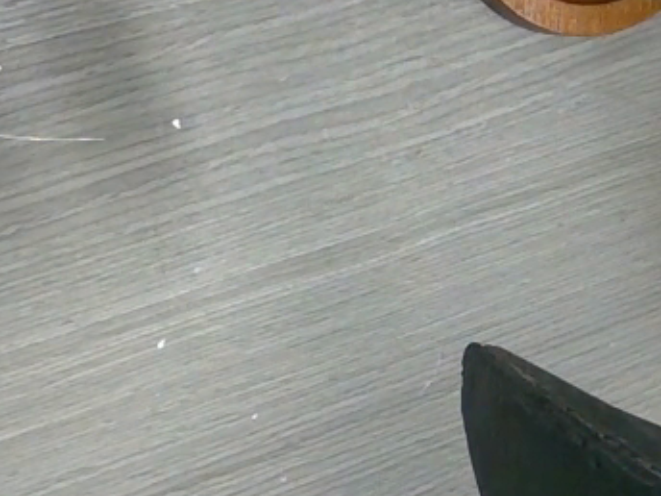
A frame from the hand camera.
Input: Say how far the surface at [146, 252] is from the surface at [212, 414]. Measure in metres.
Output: 0.065 metres
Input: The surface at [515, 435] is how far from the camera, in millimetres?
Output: 126 millimetres
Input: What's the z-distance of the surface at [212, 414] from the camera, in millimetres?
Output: 288 millimetres
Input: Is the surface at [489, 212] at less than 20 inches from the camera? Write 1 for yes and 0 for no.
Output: 1
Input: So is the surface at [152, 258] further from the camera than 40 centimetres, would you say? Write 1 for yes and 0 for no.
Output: 0
